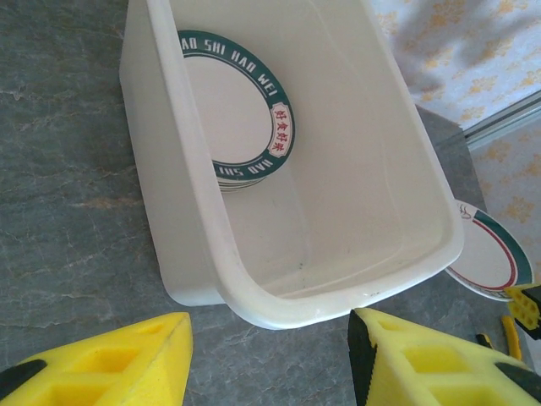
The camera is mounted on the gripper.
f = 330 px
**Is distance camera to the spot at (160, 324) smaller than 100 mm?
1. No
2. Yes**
2. Yes

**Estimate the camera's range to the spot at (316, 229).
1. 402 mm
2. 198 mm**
1. 402 mm

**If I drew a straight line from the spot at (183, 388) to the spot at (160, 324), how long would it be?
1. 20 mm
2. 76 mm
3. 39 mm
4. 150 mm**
1. 20 mm

